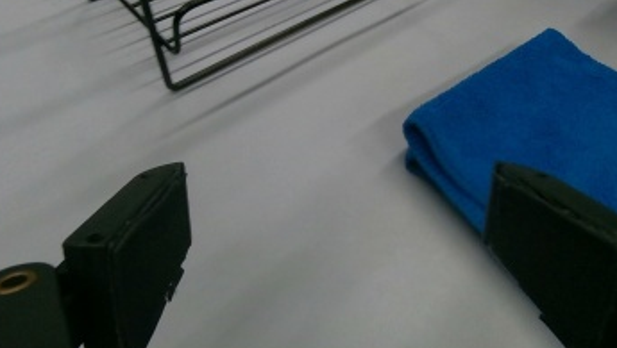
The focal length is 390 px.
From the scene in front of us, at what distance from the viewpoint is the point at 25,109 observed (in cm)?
19.1

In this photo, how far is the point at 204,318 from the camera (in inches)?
5.78

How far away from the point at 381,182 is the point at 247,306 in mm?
85

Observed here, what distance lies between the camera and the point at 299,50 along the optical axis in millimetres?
238

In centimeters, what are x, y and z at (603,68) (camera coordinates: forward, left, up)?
(23.9, -18.0, 6.5)

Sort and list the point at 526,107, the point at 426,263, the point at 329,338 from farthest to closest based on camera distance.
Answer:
the point at 526,107
the point at 426,263
the point at 329,338

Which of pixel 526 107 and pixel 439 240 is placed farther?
pixel 526 107

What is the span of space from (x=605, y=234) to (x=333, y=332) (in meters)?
0.104

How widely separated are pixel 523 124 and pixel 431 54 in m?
0.074

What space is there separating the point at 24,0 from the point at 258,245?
0.746ft

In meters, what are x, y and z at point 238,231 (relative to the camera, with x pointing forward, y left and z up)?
(0.168, 0.030, -0.025)

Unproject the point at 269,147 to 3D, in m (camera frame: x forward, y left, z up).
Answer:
(0.194, 0.020, 0.014)

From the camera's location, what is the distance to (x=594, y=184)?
19.0 cm

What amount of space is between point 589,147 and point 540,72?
54 millimetres

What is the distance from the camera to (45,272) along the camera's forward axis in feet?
0.204

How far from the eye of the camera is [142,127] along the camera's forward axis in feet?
0.630

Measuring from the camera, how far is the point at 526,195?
8.2 centimetres

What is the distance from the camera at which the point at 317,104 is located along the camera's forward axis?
21.4cm

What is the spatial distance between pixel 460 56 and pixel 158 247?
23.5cm

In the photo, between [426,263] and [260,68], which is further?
[260,68]

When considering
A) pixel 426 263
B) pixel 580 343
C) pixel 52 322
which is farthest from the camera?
pixel 426 263

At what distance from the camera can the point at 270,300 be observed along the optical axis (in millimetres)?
153

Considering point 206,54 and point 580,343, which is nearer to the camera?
point 580,343
